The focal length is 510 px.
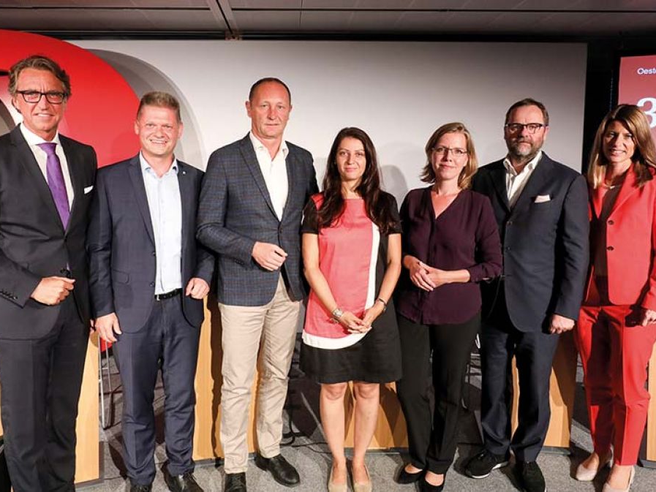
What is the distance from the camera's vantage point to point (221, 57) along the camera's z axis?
4350 millimetres

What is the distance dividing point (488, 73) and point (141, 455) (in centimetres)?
404

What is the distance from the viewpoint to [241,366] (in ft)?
7.68

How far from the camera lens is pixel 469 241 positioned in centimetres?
224

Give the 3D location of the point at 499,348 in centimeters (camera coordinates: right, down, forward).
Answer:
(87, 52, 259)

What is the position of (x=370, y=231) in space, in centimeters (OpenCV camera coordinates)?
(18, -6, 215)

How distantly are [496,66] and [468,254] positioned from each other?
2.92 meters

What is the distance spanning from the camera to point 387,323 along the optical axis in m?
2.23

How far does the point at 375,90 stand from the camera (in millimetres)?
4479

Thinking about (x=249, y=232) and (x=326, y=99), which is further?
(x=326, y=99)

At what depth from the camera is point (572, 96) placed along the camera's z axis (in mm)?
4563

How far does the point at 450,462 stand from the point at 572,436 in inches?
43.6

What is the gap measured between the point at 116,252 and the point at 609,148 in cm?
227

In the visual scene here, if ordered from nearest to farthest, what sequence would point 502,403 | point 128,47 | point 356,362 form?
point 356,362
point 502,403
point 128,47

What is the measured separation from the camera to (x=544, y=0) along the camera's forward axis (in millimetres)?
3697

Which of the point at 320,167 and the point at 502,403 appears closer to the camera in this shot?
the point at 502,403

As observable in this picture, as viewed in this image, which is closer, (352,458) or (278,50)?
(352,458)

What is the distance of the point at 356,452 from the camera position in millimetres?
2403

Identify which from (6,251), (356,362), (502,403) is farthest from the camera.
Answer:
(502,403)

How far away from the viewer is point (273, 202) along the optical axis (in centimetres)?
228

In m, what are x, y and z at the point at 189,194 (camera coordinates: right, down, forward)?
(-0.62, -0.23, 2.24)

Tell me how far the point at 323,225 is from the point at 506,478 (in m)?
1.64

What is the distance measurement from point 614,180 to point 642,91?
9.51 feet
